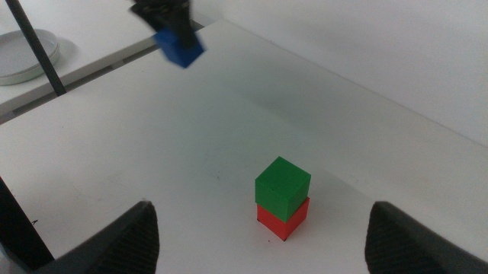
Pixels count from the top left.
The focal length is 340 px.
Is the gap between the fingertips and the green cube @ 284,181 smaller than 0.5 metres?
yes

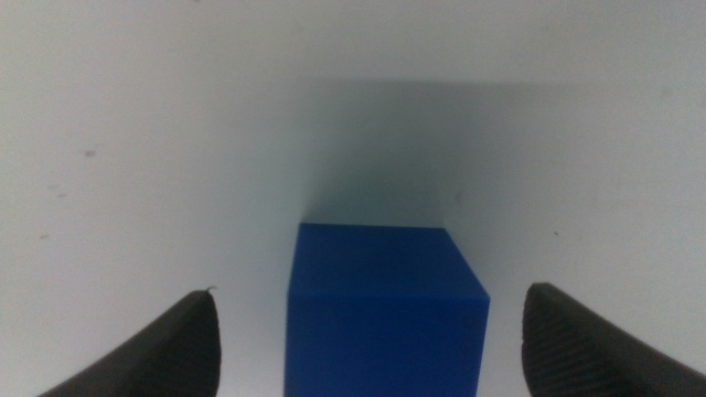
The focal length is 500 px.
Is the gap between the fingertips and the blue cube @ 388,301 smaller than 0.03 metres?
yes

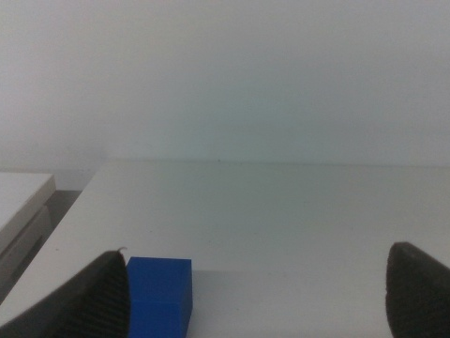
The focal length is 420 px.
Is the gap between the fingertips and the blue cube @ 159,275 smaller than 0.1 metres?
no

